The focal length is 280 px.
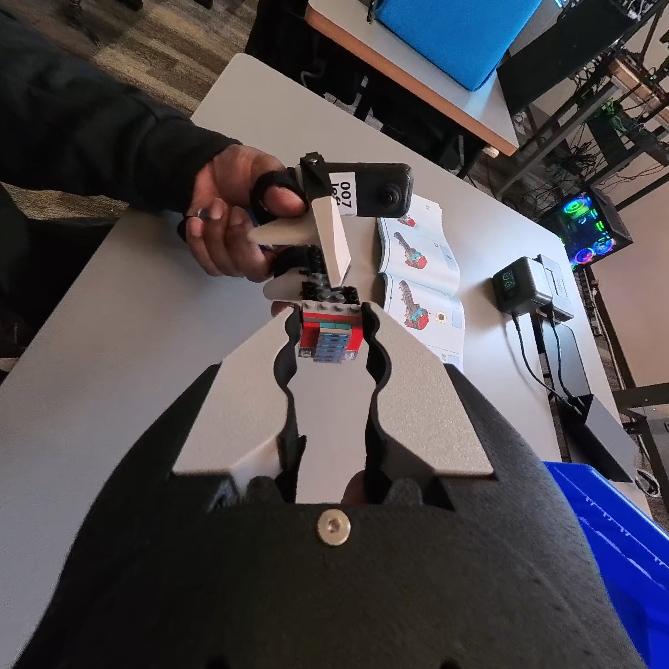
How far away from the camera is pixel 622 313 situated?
2.23 m

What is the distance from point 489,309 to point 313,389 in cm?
33.0

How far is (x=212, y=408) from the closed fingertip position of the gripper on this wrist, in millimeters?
89

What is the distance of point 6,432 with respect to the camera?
18.3 cm

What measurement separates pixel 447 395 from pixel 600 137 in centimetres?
330.2

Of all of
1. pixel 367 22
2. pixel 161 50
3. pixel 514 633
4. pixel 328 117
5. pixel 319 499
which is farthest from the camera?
pixel 161 50

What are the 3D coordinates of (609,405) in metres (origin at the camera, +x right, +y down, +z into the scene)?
(0.468, 0.120, 0.477)

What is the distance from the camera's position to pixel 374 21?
86.2 cm

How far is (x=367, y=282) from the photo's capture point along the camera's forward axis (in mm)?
364

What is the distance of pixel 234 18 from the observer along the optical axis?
194.1 cm

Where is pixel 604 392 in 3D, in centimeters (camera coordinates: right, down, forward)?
(46.6, 10.1, 48.6)

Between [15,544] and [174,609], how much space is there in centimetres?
22.5

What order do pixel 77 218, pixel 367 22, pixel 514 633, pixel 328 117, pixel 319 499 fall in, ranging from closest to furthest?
pixel 514 633
pixel 319 499
pixel 77 218
pixel 328 117
pixel 367 22

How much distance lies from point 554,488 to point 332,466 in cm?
22.0

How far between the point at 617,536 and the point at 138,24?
265.9 cm

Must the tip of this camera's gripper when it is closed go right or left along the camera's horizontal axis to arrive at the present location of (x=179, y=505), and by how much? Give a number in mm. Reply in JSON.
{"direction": "left", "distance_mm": 30}

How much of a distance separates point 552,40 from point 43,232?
5.718 feet

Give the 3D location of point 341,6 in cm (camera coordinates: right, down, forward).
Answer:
(1.9, -93.1, 79.7)

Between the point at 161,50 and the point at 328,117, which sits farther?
the point at 161,50

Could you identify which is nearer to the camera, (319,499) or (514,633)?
(514,633)

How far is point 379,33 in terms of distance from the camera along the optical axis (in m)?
0.83

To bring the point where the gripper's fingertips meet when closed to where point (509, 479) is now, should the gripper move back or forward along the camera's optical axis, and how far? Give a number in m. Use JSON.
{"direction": "back", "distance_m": 0.090}

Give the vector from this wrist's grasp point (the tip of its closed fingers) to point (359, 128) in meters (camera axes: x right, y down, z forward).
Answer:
(0.046, -0.350, 0.344)

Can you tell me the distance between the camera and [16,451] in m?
0.18

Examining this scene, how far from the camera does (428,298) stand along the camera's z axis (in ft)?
1.21

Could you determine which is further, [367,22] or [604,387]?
[367,22]

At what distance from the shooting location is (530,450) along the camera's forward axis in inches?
2.72
